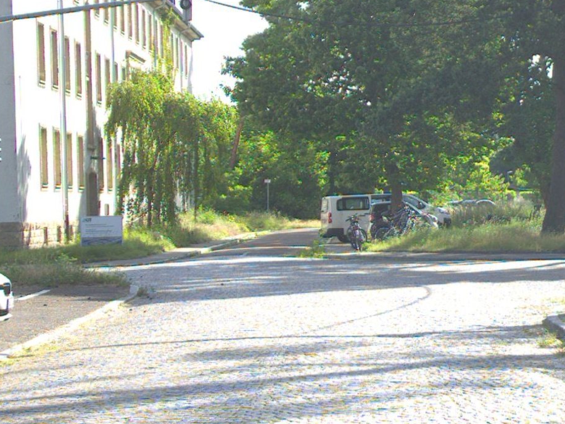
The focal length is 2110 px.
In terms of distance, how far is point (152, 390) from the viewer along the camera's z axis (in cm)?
1731

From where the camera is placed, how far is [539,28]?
191 ft

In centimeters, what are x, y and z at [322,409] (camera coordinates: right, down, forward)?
(29, 143, 1537)

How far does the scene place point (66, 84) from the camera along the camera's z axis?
7241 cm

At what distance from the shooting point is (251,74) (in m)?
76.6

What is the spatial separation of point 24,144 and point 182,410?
168ft

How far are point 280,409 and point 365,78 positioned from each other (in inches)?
2401

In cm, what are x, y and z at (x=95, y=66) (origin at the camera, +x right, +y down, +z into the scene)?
(-695, -537, 7930)

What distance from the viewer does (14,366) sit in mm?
21824

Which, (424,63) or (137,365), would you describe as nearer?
(137,365)

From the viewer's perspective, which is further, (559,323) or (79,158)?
(79,158)

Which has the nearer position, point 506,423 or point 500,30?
point 506,423

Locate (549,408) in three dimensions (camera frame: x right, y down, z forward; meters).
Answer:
(1.98, 1.45, 15.61)

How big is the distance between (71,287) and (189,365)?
17011 millimetres

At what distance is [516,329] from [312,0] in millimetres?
52963

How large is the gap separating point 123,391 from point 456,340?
6145mm

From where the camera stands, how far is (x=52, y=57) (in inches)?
2737

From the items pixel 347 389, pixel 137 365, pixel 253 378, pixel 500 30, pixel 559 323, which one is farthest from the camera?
pixel 500 30

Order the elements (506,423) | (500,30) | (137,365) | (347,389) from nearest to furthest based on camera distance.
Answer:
(506,423) < (347,389) < (137,365) < (500,30)

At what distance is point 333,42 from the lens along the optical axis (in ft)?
237

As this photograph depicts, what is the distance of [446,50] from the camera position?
62576 millimetres

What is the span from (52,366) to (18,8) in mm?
46251

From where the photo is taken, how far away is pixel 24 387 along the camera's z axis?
18.5 m
